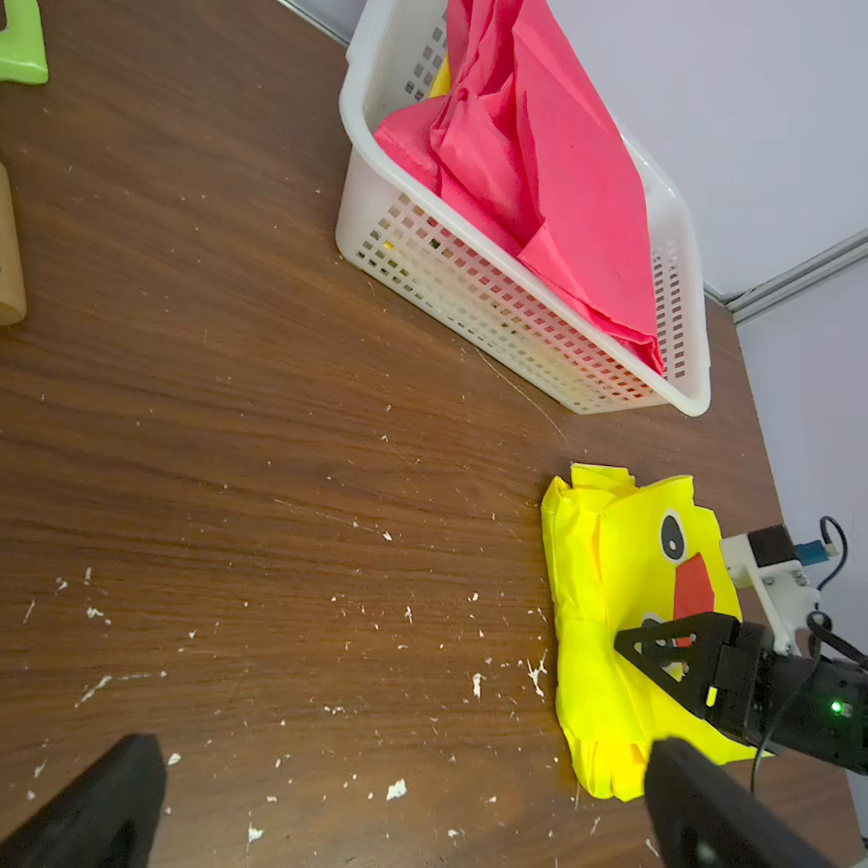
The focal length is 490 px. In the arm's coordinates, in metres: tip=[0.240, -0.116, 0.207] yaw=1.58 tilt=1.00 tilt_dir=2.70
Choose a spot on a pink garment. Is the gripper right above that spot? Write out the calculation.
Pink garment: pixel (515, 146)
Going straight down, the gripper lands at: (193, 702)
Gap right in the picture ≈ 0.134 m
Gap up in the picture ≈ 0.327 m
Picture right, in the arm's axes = (cos(yaw), sin(yaw)) = (cos(1.58), sin(1.58)) = (-0.009, 1.000)
Picture up, in the arm's axes = (-sin(yaw), cos(yaw)) = (-1.000, -0.009)
Move = gap right × picture right + gap up × picture up = 0.134 × (-0.009, 1.000) + 0.327 × (-1.000, -0.009) = (-0.328, 0.131) m
Goal = tip + move = (0.240, -0.116) + (-0.328, 0.131) = (-0.088, 0.015) m
Distance to move = √((-0.328)² + 0.131²) = 0.353 m
Lined up (within 0.02 m)? 0.353 ≥ 0.02, so no
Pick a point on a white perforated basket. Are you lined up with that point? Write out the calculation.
White perforated basket: pixel (403, 236)
Going straight down, the gripper lands at: (193, 702)
Gap right in the picture ≈ 0.078 m
Gap up in the picture ≈ 0.267 m
Picture right, in the arm's axes = (cos(yaw), sin(yaw)) = (cos(1.58), sin(1.58)) = (-0.009, 1.000)
Picture up, in the arm's axes = (-sin(yaw), cos(yaw)) = (-1.000, -0.009)
Move = gap right × picture right + gap up × picture up = 0.078 × (-0.009, 1.000) + 0.267 × (-1.000, -0.009) = (-0.268, 0.076) m
Goal = tip + move = (0.240, -0.116) + (-0.268, 0.076) = (-0.028, -0.040) m
Distance to move = √((-0.268)² + 0.076²) = 0.279 m
Lined up (within 0.02 m)? 0.279 ≥ 0.02, so no
